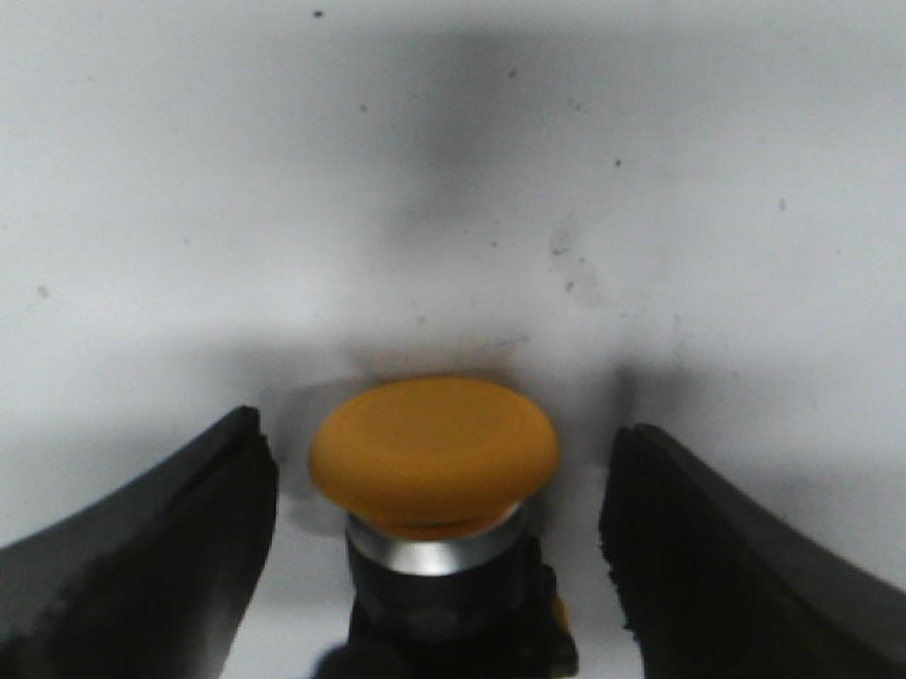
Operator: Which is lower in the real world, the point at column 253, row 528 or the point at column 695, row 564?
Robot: The point at column 253, row 528 is lower.
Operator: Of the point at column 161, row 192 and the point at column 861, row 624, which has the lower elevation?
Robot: The point at column 161, row 192 is lower.
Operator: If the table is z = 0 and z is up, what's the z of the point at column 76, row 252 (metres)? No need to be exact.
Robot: It's 0.00m up.
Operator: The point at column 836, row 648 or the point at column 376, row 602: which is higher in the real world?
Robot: The point at column 836, row 648 is higher.
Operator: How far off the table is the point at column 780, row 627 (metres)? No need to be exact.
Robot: It's 0.06m up.
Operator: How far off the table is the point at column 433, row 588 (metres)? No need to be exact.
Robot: Its height is 0.03m.
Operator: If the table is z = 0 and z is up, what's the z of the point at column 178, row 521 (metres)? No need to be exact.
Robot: It's 0.04m up.
